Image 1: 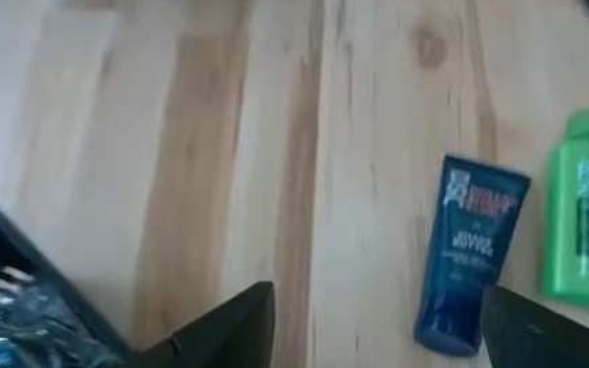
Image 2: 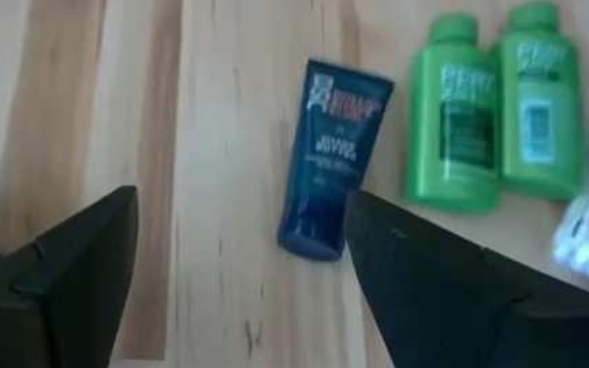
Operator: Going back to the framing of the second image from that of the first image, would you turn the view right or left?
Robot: right
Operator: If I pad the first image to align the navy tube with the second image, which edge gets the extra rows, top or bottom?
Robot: bottom
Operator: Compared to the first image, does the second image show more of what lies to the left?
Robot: no
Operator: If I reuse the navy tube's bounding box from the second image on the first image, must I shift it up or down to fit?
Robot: down
